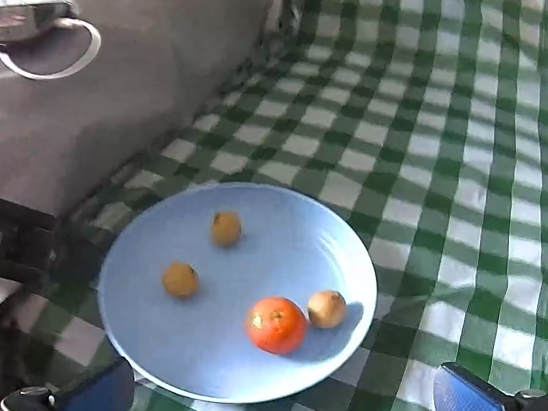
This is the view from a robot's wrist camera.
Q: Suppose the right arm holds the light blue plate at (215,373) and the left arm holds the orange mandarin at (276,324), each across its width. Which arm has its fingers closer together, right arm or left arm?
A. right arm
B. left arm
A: B.
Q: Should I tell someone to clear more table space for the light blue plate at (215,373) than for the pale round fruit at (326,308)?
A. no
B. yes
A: B.
